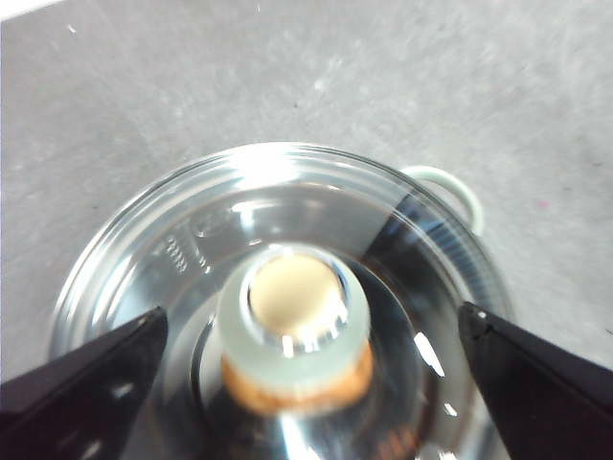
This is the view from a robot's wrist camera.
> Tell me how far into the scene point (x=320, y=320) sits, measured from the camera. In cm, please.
17.6 cm
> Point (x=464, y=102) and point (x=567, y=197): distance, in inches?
6.1 in
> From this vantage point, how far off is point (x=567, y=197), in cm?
45.5 cm
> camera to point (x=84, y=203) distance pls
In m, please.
0.419 m
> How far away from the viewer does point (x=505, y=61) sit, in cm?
54.3 cm
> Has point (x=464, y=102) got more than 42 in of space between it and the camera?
Nope
